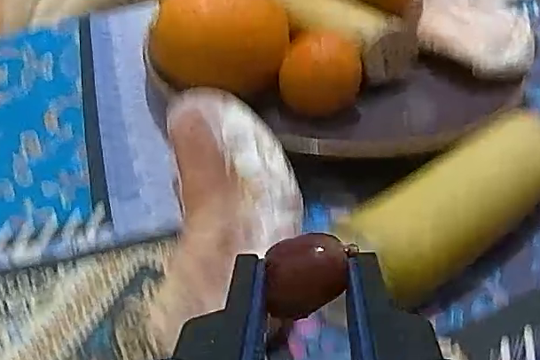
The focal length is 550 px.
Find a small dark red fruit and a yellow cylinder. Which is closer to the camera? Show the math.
Small dark red fruit: at (304, 276), depth ≈ 11.3 cm
Yellow cylinder: at (455, 218), depth ≈ 16.9 cm
Comparison: 11.3 < 16.9
Answer: small dark red fruit
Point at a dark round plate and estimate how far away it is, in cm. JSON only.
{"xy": [397, 116], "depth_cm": 24.6}
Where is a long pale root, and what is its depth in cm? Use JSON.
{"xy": [233, 165], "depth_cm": 17.7}
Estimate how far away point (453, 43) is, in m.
0.262
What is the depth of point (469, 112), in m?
0.240
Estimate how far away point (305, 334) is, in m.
0.165
